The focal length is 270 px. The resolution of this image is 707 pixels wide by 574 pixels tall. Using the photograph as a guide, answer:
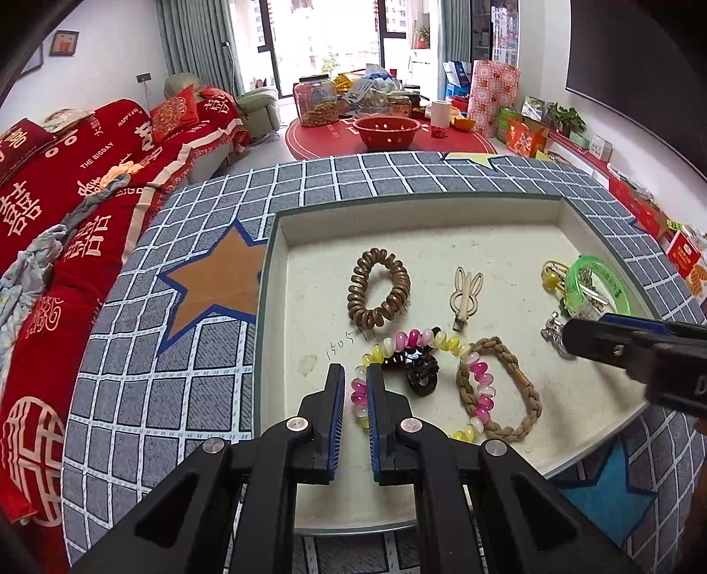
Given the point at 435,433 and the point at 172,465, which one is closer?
the point at 435,433

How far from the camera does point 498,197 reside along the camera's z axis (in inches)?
8.38

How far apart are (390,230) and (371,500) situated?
0.648 feet

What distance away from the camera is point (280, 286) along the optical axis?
18.5 centimetres

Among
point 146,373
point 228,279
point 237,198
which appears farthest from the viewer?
point 237,198

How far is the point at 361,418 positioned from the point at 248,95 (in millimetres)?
3065

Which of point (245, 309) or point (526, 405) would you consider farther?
point (245, 309)

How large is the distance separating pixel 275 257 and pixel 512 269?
0.600 ft

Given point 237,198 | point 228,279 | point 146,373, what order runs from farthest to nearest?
1. point 237,198
2. point 228,279
3. point 146,373

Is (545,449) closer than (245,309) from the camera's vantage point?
Yes

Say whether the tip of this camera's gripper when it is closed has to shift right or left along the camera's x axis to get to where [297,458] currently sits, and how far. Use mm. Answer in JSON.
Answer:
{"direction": "left", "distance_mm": 17}

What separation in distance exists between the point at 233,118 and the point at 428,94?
2717mm

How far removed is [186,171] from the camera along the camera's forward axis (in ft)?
3.295

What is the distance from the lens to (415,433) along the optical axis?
7.4cm

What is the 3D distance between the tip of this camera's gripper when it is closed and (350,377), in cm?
2.0

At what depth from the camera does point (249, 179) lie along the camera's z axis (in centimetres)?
33.6

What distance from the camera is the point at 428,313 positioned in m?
0.172

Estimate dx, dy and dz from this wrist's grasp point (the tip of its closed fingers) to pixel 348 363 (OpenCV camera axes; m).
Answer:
(-0.005, 0.001, 0.024)

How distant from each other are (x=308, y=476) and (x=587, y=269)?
0.243 meters

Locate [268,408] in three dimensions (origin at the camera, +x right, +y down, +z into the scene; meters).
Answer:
(-0.043, 0.052, 0.122)

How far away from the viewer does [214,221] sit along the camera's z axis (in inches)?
10.74

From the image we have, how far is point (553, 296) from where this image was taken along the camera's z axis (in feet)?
0.566

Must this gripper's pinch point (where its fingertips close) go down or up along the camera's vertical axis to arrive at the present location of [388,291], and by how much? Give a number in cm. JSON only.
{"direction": "up", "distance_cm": 4.2}

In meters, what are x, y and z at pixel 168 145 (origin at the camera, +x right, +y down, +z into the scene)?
(-1.042, -0.870, 1.050)

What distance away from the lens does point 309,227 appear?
215mm

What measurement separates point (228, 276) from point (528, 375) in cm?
23.5

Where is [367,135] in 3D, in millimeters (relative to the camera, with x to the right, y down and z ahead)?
(27, -423, 598)
